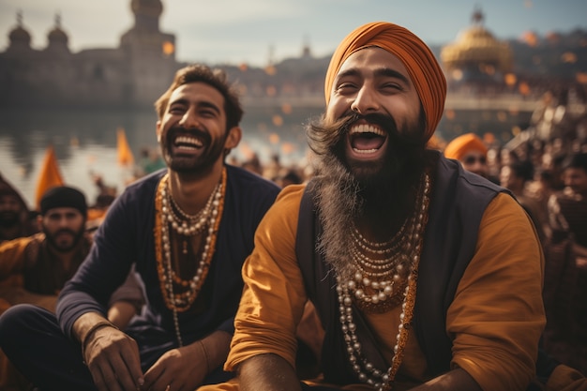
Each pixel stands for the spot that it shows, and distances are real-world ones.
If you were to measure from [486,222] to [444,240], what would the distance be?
13 cm

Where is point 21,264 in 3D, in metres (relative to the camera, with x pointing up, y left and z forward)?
(-0.43, 1.68, 2.85)

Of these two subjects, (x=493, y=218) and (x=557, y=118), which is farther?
(x=557, y=118)

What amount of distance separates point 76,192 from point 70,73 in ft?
160

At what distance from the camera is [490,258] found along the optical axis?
1364mm

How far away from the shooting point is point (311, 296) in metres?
1.76

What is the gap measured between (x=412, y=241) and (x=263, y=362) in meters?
0.64

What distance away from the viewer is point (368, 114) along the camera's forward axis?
1.55 m

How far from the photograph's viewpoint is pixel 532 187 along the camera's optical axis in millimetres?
6230

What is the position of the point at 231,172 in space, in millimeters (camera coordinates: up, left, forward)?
(124, 330, 2449)

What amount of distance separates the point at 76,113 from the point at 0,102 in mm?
6606

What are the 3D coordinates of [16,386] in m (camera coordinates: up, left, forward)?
(-0.90, 1.30, 2.18)

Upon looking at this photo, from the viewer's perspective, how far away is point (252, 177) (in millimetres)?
2434

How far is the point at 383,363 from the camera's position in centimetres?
158

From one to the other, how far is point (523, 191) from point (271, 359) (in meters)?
4.62

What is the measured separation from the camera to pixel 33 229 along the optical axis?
152 inches

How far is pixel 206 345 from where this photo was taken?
1.86 metres

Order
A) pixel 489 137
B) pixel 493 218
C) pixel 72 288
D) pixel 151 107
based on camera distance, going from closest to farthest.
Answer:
pixel 493 218, pixel 72 288, pixel 489 137, pixel 151 107

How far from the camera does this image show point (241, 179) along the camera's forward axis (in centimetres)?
242

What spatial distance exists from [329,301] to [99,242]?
123 cm

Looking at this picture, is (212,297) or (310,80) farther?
(310,80)

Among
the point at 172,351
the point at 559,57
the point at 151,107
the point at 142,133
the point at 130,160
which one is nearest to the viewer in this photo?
the point at 172,351

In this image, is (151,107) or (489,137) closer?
(489,137)
